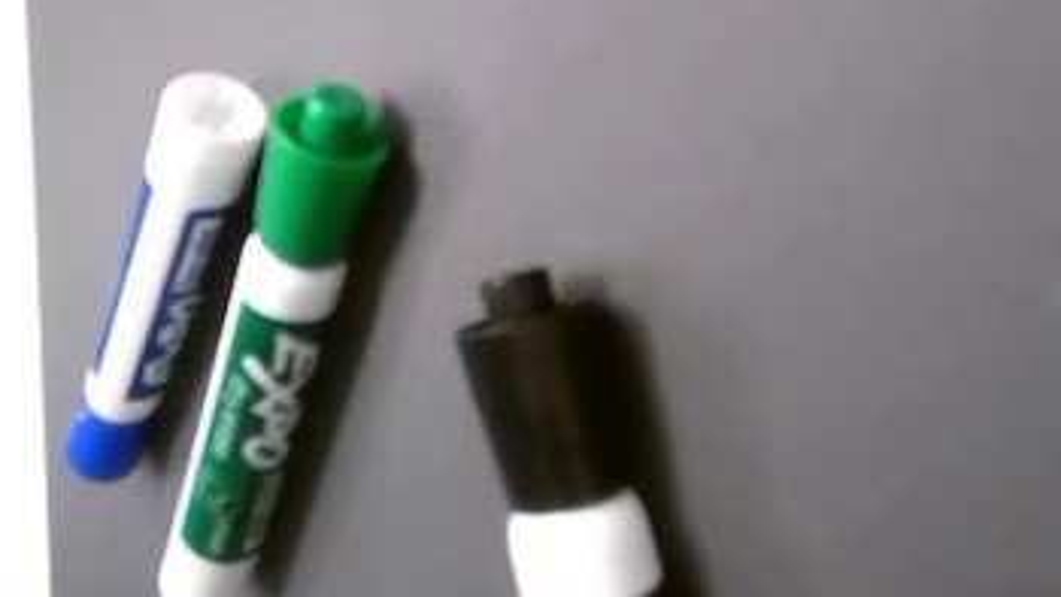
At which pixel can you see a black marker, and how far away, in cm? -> column 568, row 456, 11.8 centimetres
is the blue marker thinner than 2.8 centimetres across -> yep
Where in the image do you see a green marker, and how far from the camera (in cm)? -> column 280, row 346, 16.9 centimetres
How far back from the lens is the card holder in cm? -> not found
